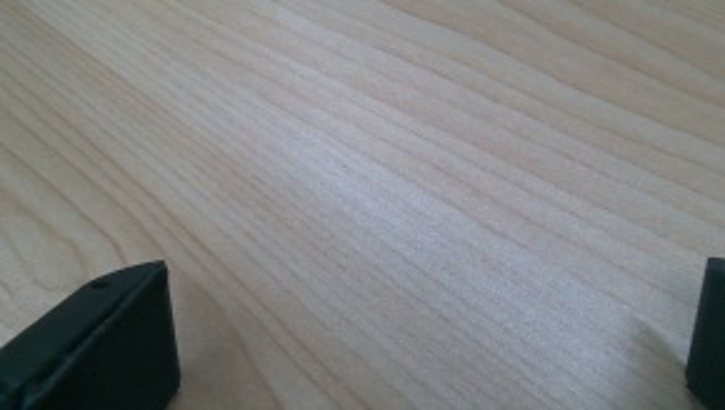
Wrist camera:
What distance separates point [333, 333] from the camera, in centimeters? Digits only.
9.9
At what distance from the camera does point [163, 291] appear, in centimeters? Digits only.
8.0
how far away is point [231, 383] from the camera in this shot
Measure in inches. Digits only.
3.7
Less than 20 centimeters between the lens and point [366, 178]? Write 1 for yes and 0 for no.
1
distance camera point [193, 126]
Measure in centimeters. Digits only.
12.5
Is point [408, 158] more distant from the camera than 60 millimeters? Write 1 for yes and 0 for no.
1
